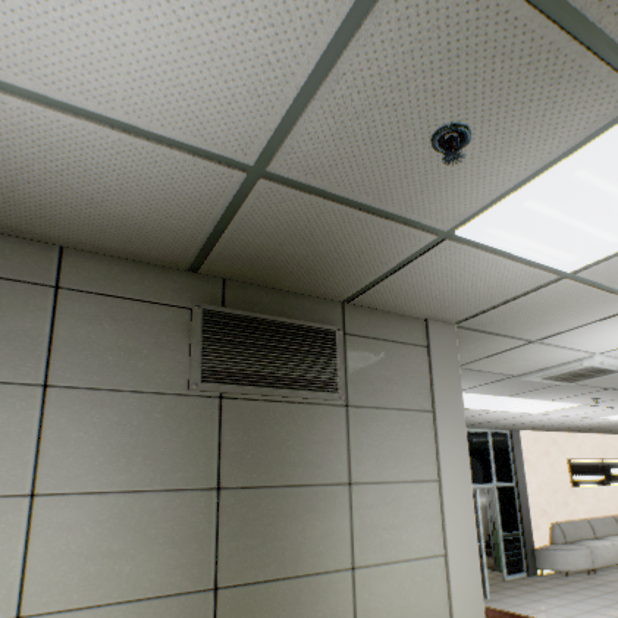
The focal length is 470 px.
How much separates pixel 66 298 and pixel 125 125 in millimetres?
1045

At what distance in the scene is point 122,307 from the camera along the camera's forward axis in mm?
2533

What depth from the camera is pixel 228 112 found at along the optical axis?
1671 mm

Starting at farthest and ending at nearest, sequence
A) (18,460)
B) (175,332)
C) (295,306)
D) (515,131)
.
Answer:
(295,306), (175,332), (18,460), (515,131)

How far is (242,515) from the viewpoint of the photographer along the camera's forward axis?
2.41 meters

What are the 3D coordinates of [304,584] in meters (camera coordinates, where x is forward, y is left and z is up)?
(2.42, 0.03, -1.53)

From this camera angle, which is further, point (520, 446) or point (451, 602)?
point (520, 446)

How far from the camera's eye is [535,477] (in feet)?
34.5

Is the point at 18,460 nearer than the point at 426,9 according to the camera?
No

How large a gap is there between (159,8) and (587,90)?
4.24ft

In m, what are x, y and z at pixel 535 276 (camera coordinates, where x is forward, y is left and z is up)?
(2.82, -1.39, 0.19)

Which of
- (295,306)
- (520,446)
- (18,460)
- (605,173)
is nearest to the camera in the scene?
(605,173)

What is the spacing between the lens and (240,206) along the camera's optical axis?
2.18m

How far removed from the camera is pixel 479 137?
5.74 feet

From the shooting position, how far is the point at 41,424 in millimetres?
2178

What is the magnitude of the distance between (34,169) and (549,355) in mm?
4396

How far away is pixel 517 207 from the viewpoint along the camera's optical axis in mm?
2151

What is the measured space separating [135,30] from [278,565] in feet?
7.73

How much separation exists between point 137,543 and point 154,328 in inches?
42.4

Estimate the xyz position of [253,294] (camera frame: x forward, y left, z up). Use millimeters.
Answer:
(2912, 325, 71)

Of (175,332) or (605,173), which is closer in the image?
(605,173)

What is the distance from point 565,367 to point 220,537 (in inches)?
162

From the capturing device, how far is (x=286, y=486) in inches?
102
